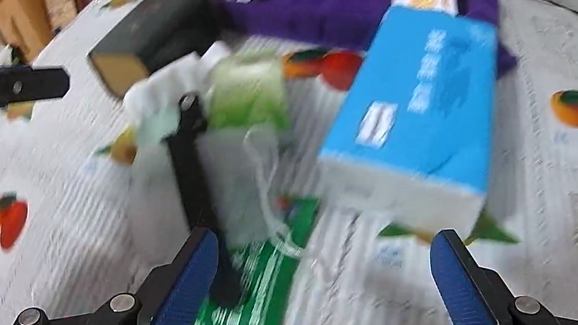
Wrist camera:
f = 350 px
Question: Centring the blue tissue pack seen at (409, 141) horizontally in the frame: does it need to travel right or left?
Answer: Left.

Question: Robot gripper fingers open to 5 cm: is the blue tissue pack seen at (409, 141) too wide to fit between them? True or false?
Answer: True.

